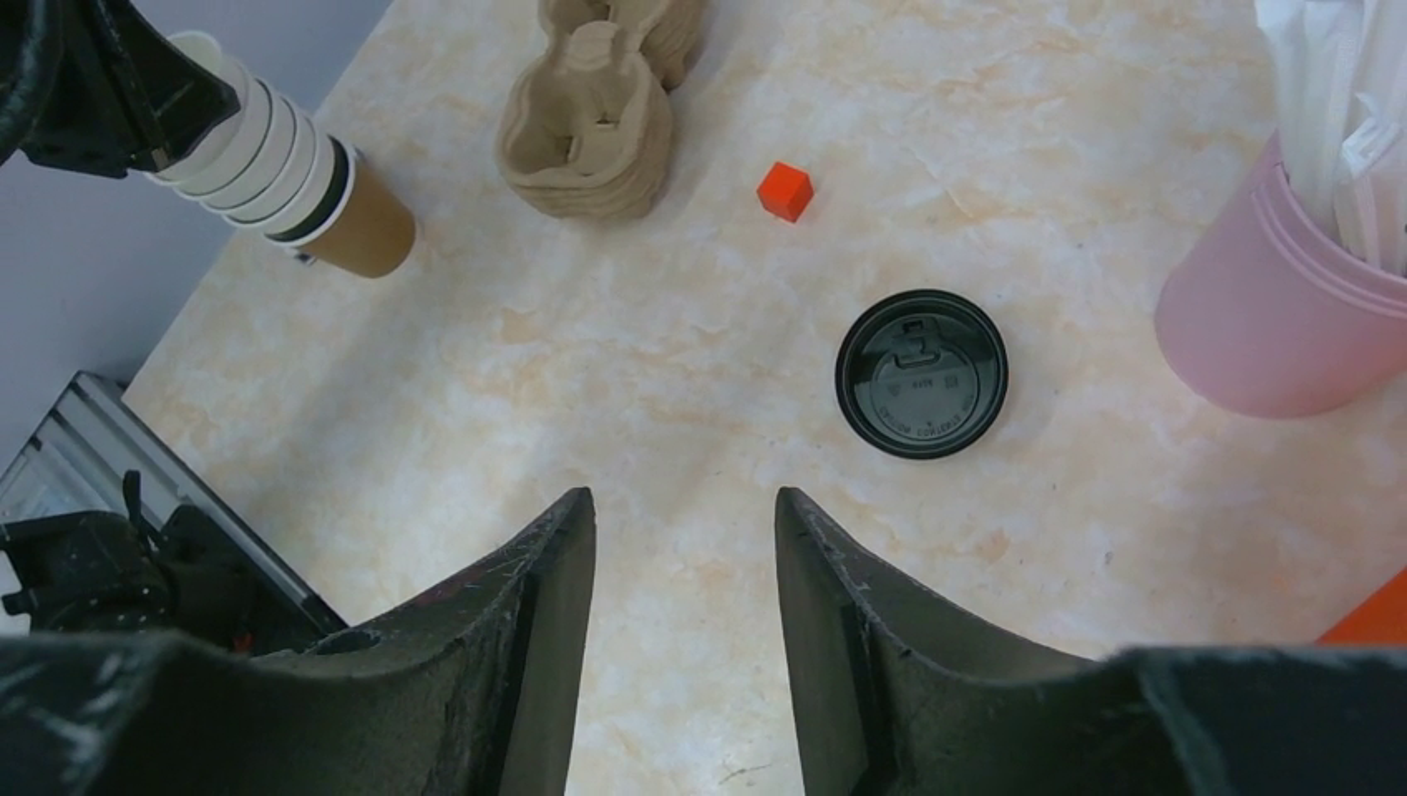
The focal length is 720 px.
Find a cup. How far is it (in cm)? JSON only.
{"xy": [1281, 315], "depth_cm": 28.8}
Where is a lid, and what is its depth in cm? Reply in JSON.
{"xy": [921, 368], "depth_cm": 40.5}
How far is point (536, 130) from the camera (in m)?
0.48
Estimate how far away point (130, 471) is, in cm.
58.0
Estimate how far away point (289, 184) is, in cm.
44.5
